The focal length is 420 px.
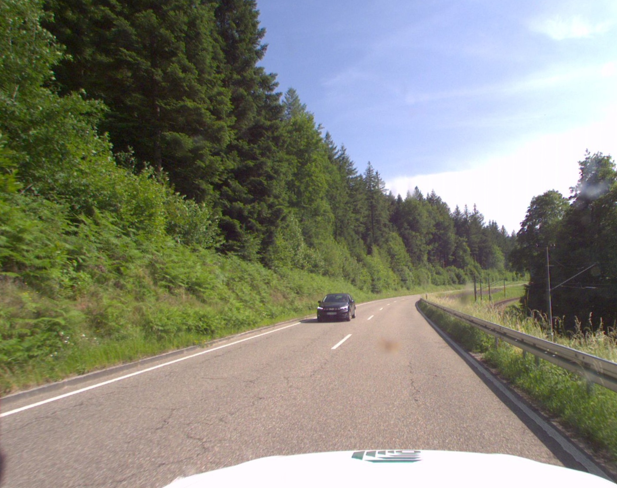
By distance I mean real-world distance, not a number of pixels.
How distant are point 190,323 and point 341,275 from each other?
4536 cm

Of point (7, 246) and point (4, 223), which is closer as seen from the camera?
point (7, 246)

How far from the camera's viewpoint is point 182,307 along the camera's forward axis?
13.7 meters

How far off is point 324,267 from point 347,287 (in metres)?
7.49

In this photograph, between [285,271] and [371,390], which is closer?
[371,390]

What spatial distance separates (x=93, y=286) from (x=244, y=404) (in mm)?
7276

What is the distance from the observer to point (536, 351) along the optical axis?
6.34 meters

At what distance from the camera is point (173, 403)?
6.25 m

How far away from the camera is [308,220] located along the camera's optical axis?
6639 cm

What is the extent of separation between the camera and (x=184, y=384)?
7639 millimetres

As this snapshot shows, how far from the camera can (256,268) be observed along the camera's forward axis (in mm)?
24206

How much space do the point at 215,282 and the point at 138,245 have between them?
3987 mm

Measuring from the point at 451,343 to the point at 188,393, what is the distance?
7.77m

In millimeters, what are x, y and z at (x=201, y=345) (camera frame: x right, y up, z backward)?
(-2971, -2908, -12546)

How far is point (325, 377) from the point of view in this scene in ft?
24.7

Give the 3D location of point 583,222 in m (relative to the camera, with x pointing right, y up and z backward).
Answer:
(37.58, 3.14, -53.09)

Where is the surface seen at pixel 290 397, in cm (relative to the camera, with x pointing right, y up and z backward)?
(-25, -224, -619)

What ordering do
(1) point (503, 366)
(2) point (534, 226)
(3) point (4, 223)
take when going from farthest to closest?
(2) point (534, 226) > (3) point (4, 223) > (1) point (503, 366)

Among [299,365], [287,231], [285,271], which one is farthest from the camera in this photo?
[287,231]

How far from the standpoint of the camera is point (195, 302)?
624 inches

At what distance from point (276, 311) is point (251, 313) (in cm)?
276

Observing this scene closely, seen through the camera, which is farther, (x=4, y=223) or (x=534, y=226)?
(x=534, y=226)

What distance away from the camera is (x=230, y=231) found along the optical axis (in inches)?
1117
